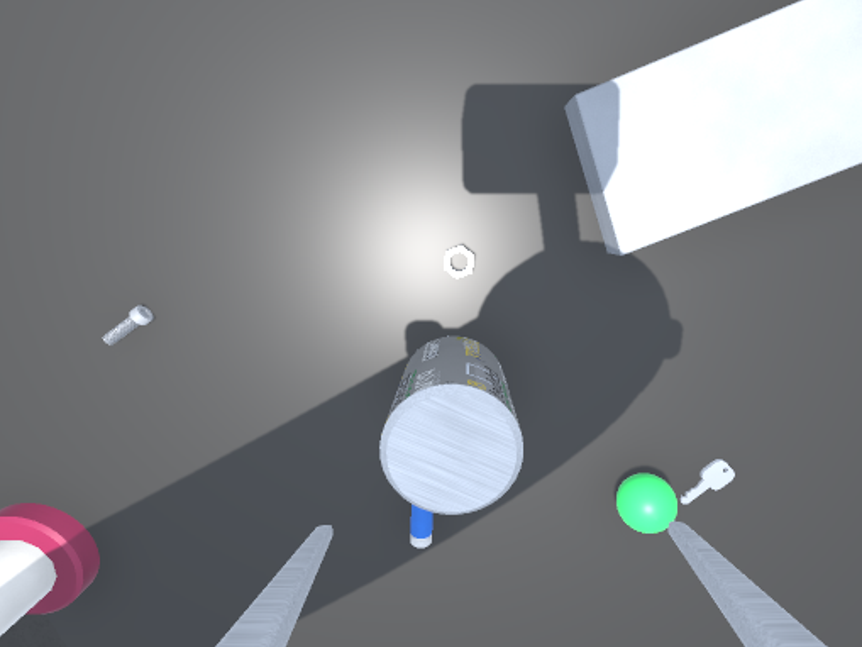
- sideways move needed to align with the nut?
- left 0.012 meters
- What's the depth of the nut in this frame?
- 0.310 meters
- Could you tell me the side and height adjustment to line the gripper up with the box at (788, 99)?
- right 0.176 meters, up 0.154 meters
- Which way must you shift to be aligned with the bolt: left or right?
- left
